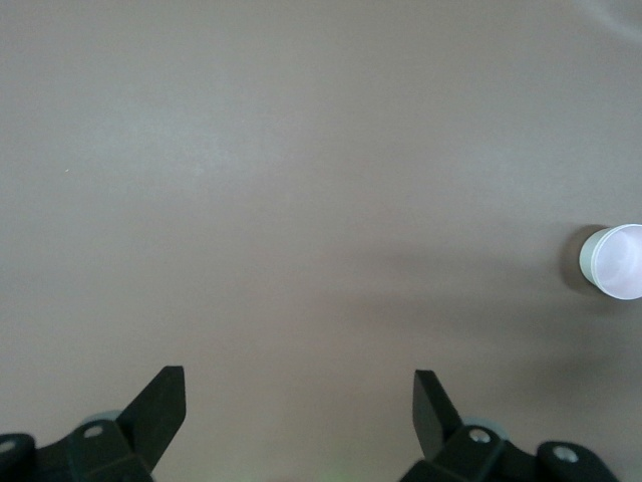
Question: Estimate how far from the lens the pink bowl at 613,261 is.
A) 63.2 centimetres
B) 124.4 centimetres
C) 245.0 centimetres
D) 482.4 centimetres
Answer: A

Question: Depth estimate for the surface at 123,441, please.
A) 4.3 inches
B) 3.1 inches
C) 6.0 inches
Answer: A

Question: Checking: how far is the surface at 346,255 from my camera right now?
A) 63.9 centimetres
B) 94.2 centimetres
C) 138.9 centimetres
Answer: A

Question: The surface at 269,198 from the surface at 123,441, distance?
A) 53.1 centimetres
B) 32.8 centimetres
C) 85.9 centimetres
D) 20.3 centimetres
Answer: A

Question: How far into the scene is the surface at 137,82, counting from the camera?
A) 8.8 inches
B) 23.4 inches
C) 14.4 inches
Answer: B

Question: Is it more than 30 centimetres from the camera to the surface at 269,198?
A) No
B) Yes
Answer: B

